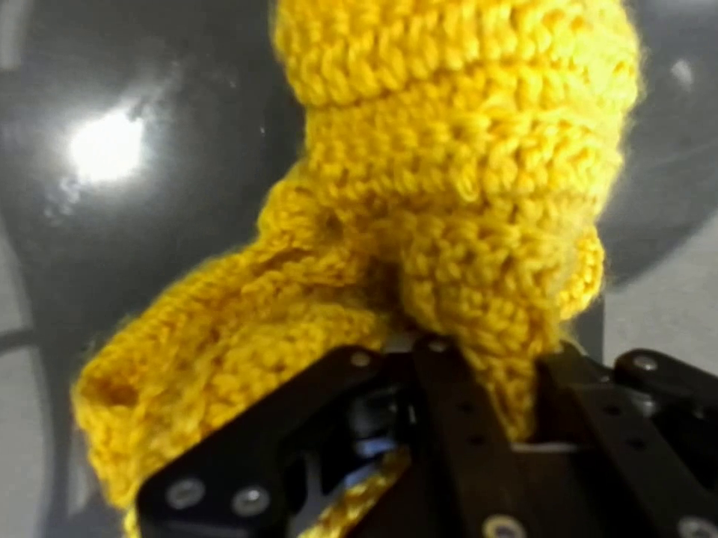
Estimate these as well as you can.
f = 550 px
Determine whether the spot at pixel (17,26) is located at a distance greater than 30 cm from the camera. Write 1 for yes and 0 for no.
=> 0
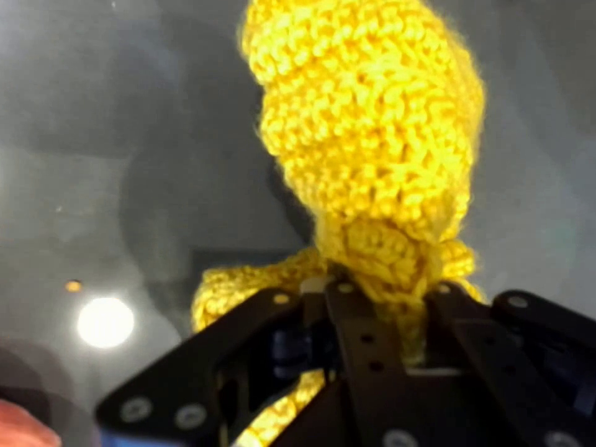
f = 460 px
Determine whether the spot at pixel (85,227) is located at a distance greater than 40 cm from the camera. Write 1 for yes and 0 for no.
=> 0
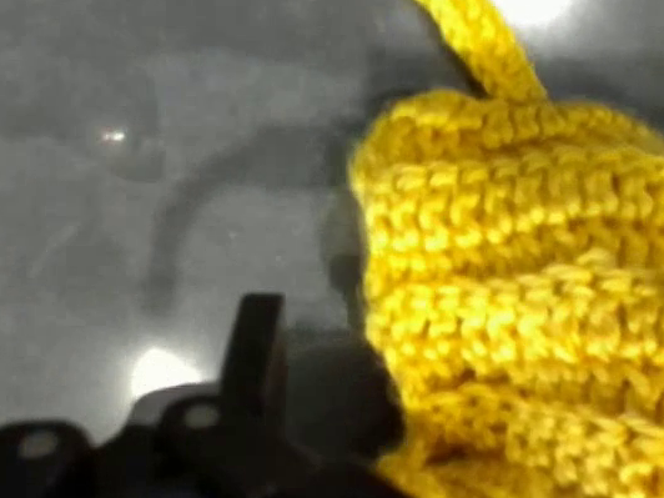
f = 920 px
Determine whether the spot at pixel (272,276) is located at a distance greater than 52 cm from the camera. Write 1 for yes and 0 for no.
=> 0
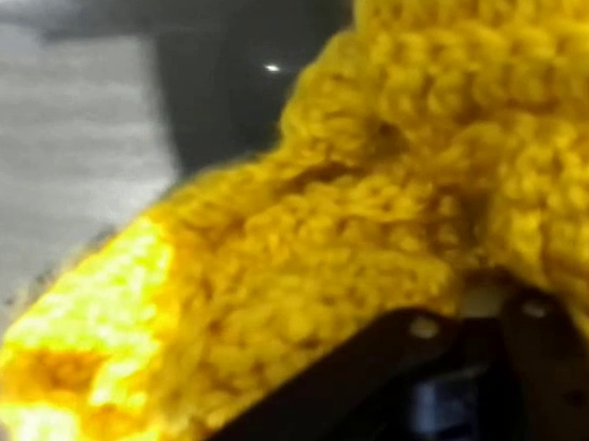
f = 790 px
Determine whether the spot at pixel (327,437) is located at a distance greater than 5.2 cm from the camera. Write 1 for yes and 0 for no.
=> 1
